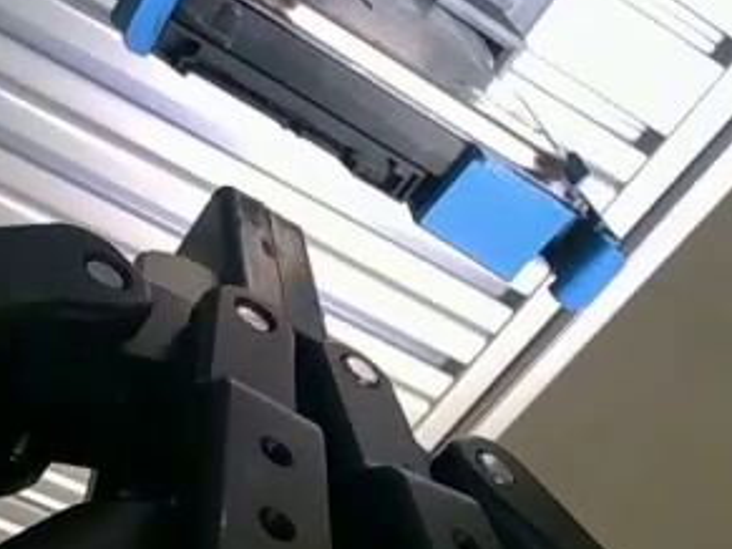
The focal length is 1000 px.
Input: How far off is the disk located at (x=323, y=81) from whoever took this picture?
(A) 84.2 cm
(B) 40.7 cm
(C) 9.5 cm
(D) 19.7 cm
Output: D
Input: How far back from the lens is pixel (x=56, y=169)?
(A) 8.9 cm
(B) 18.0 cm
(C) 36.2 cm
Output: C
Input: Need depth of pixel (x=305, y=509) from the camera.
(A) 19.5 cm
(B) 8.6 cm
(C) 29.4 cm
(D) 12.9 cm
Output: B
Input: Camera-to-pixel (x=293, y=21) range?
(A) 19.2 cm
(B) 11.5 cm
Output: A
Input: Estimate depth: pixel (x=28, y=69).
(A) 33.9 cm
(B) 21.5 cm
Output: A
Input: depth of pixel (x=670, y=522)
(A) 87.2 cm
(B) 161.6 cm
Output: B
Input: From where this photo was taken, how far away is pixel (x=119, y=240)?
(A) 37.9 cm
(B) 104.3 cm
(C) 62.8 cm
(D) 173.2 cm
Output: A
Input: How far is pixel (x=574, y=401) from where the picture was taken?
(A) 294.5 cm
(B) 145.7 cm
Output: B
